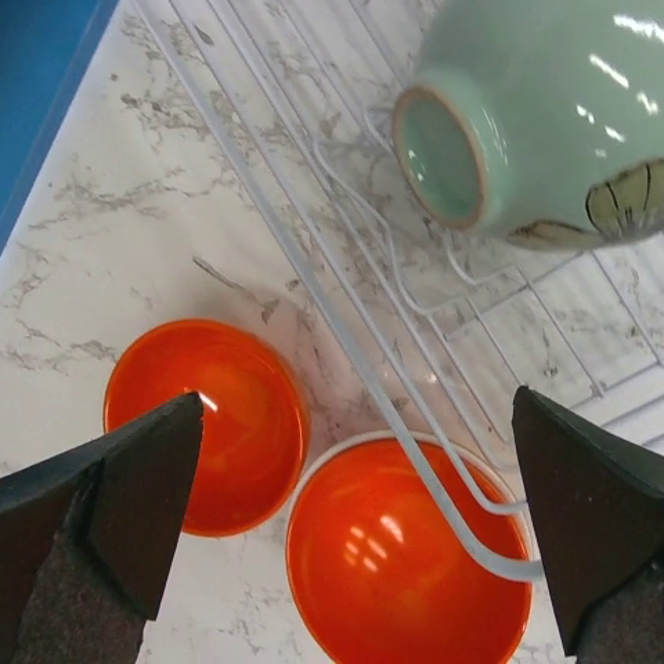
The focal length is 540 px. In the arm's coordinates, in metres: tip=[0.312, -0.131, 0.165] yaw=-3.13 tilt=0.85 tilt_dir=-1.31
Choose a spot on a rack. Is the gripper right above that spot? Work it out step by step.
Rack: at (635, 335)
Spot straight below the gripper: (435, 350)
Gap right in the picture: about 0.100 m
Gap up in the picture: about 0.009 m
Picture right, in the arm's axes = (cos(yaw), sin(yaw)) = (cos(-3.13), sin(-3.13)) = (-1.000, -0.012)
Picture up, in the arm's axes = (-sin(yaw), cos(yaw)) = (0.012, -1.000)
Move = gap right * picture right + gap up * picture up = 0.100 * (-1.000, -0.012) + 0.009 * (0.012, -1.000) = (-0.100, -0.010) m
Goal = tip + move = (0.312, -0.131) + (-0.100, -0.010) = (0.212, -0.141) m
Distance to move = sqrt((-0.100)^2 + (-0.010)^2) = 0.100 m
Lined up (within 0.02 m)? 0.100 >= 0.02, so no
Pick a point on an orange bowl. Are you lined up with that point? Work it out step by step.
Orange bowl: at (257, 428)
Spot straight below the gripper: (435, 350)
Gap right in the picture: about -0.096 m
Gap up in the picture: about -0.043 m
Picture right, in the arm's axes = (cos(yaw), sin(yaw)) = (cos(-3.13), sin(-3.13)) = (-1.000, -0.012)
Picture up, in the arm's axes = (-sin(yaw), cos(yaw)) = (0.012, -1.000)
Move = gap right * picture right + gap up * picture up = -0.096 * (-1.000, -0.012) + (-0.043) * (0.012, -1.000) = (0.095, 0.044) m
Goal = tip + move = (0.312, -0.131) + (0.095, 0.044) = (0.407, -0.087) m
Distance to move = sqrt(0.095^2 + 0.044^2) = 0.105 m
Lined up (within 0.02 m)? 0.105 >= 0.02, so no
